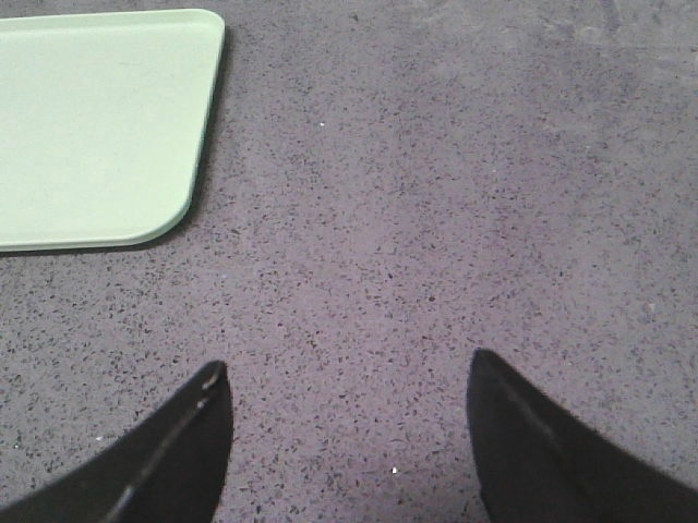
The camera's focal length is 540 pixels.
Input: What's the distance from my viewpoint to the spot at pixel (248, 386)? A rough figure will do.
Output: 262 mm
Input: farther from camera: the spot at pixel (527, 95) than the spot at pixel (45, 339)? True or false?
Output: true
Input: distance the spot at pixel (493, 257) and the spot at pixel (632, 167)
A rough figure will do.
Output: 122 mm
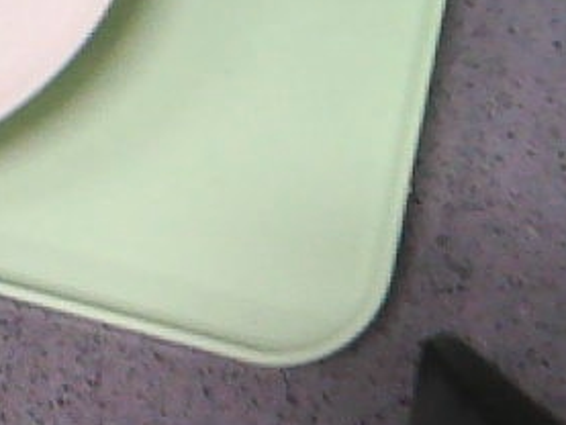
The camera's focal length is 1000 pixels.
Input: What's the distance from my viewpoint to the spot at pixel (238, 127)? A rough figure will do.
Output: 318 mm
Input: distance the spot at pixel (372, 201) and the spot at pixel (68, 103)
A rough figure will do.
Output: 102 mm
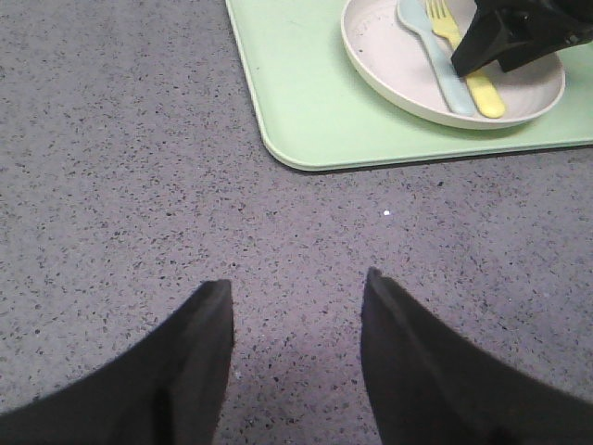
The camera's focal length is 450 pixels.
Input: What's the distance from my viewpoint to the spot at pixel (227, 119)? A rough figure will do.
Output: 339 mm
Input: distance the spot at pixel (139, 79) and the spot at pixel (227, 119)
A rough figure will do.
Output: 77 mm
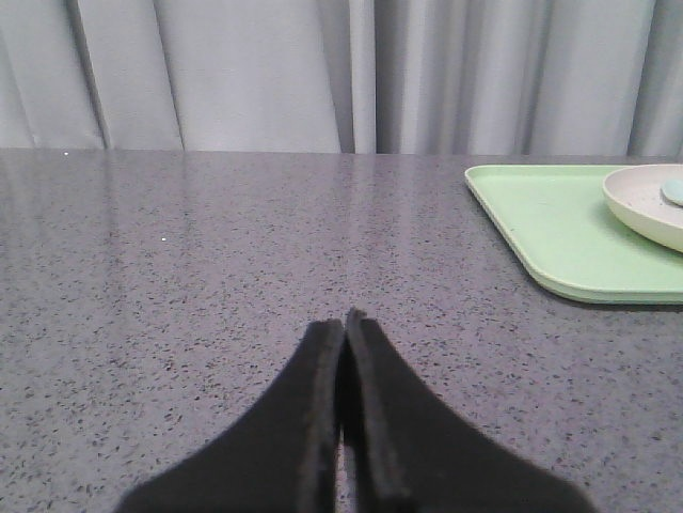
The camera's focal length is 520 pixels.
Input: What's the distance from my viewpoint to the spot at pixel (440, 320)? A rough figure will do.
Output: 291 mm
Input: distance the spot at pixel (279, 338) and the spot at pixel (551, 302)
A rough figure will do.
Output: 161 mm
